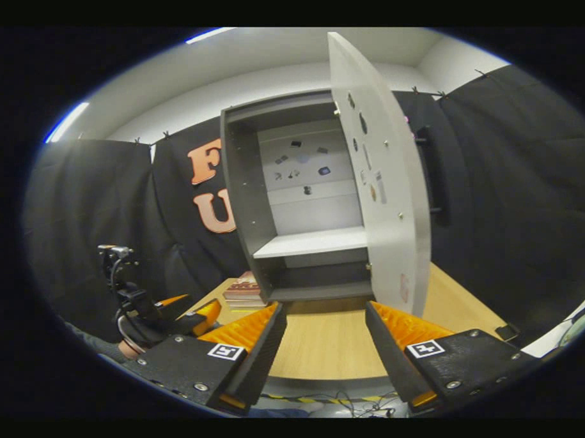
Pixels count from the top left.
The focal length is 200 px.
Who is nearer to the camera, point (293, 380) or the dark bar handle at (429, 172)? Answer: Point (293, 380) sits closer.
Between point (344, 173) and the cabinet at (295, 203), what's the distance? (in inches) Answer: Roughly 9.9 in.
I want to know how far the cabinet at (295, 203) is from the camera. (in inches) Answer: I'd estimate 33.0 in.
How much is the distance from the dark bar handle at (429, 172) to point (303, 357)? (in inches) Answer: They're about 41.7 in apart.
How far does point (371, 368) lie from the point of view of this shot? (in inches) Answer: Close to 11.5 in.
